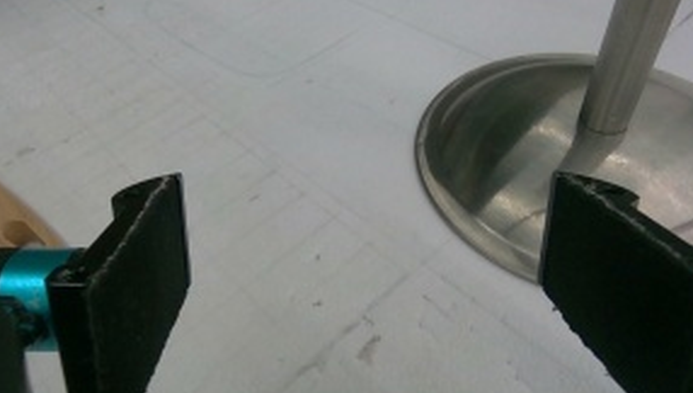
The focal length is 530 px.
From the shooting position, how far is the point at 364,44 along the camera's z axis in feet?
0.98

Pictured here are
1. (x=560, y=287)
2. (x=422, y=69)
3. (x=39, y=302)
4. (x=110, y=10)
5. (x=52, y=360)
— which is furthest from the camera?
(x=110, y=10)

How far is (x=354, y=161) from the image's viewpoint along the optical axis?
236 mm

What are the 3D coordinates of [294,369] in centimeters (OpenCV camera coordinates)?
(-1.7, 5.7, 17.2)

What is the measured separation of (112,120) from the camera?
265mm

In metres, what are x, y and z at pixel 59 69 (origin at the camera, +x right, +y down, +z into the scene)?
(-0.172, -0.076, 0.302)

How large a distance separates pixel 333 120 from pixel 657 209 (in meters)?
0.14

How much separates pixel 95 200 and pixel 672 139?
0.815 ft

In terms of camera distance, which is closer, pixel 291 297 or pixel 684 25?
pixel 291 297

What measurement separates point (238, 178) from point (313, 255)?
0.184ft

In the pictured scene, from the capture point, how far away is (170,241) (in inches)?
3.67

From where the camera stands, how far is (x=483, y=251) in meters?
0.20

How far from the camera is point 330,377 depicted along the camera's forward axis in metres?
0.17

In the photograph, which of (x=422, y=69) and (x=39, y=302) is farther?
(x=422, y=69)

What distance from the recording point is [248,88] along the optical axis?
0.28 meters

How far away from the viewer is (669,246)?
0.08 meters

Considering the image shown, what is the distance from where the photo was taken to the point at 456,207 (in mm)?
212

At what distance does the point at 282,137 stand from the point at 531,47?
144mm

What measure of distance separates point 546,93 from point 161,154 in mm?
185

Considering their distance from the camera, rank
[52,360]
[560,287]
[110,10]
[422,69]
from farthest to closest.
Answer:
[110,10] > [422,69] > [52,360] > [560,287]

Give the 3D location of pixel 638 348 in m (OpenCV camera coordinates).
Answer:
(0.043, 0.022, 0.081)

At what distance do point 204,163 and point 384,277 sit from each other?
0.10 meters

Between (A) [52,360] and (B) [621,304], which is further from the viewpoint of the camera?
(A) [52,360]
